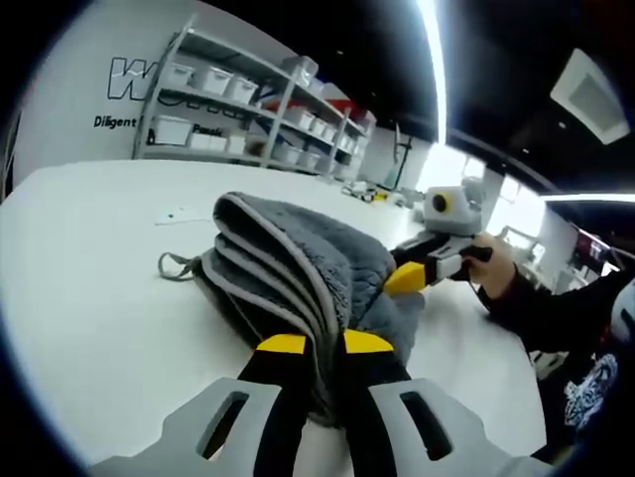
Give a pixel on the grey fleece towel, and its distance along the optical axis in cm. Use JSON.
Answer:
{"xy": [298, 267], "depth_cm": 11.5}

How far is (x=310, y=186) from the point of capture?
990mm

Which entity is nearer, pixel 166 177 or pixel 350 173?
pixel 166 177

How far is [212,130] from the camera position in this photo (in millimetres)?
2257

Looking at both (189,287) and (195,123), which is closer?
(189,287)

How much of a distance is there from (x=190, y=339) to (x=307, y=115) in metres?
3.214

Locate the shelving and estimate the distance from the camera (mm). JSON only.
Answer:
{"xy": [249, 108], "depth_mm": 1881}

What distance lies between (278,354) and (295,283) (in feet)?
0.125

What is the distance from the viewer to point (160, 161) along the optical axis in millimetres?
600

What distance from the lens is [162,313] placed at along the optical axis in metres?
0.123

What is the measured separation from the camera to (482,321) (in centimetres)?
26.4

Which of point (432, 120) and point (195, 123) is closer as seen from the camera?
point (195, 123)

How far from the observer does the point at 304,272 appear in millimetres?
113

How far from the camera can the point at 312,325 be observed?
0.101 m

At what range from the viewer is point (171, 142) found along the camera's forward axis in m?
1.593

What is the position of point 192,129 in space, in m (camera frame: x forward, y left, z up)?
(2.013, 1.592, 1.334)

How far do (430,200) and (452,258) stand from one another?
0.310 ft

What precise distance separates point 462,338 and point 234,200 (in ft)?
1.004

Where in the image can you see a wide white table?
[90,299]

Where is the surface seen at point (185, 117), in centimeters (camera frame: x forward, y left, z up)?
(182.6, 162.7, 142.5)
